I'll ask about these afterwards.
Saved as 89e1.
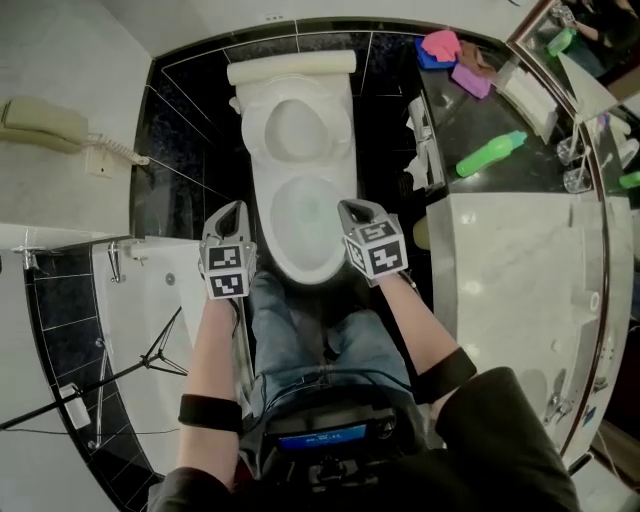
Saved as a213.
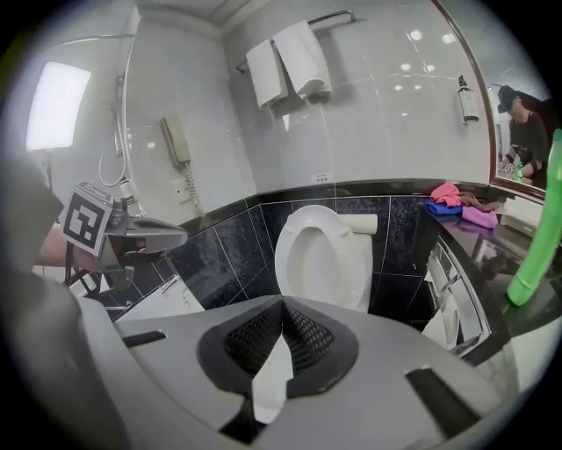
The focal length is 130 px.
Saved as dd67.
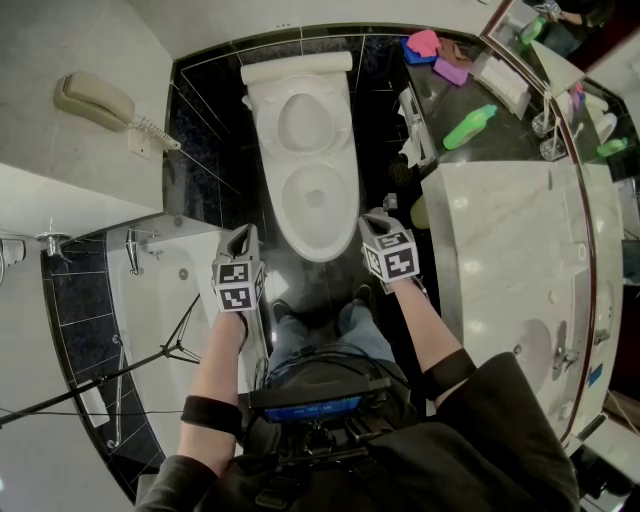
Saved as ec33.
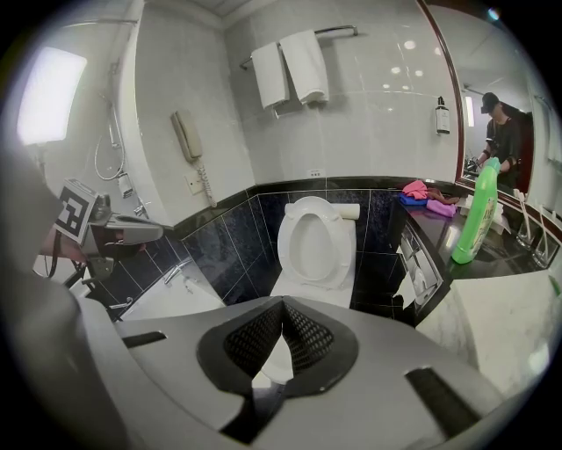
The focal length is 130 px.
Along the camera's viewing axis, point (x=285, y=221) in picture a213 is 76.7 cm out.
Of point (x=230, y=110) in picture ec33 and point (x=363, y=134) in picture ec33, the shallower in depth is point (x=363, y=134) in picture ec33.
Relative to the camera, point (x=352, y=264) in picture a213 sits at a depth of 36.8 cm.
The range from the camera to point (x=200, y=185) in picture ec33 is 50.3 cm.
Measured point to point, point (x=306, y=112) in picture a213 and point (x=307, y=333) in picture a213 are 66.9 cm apart.
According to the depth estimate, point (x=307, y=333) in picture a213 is 6.8 cm from the camera.
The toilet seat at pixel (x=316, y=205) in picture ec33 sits 53.1 cm from the camera.
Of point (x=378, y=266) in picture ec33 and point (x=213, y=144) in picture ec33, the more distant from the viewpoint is point (x=378, y=266) in picture ec33.
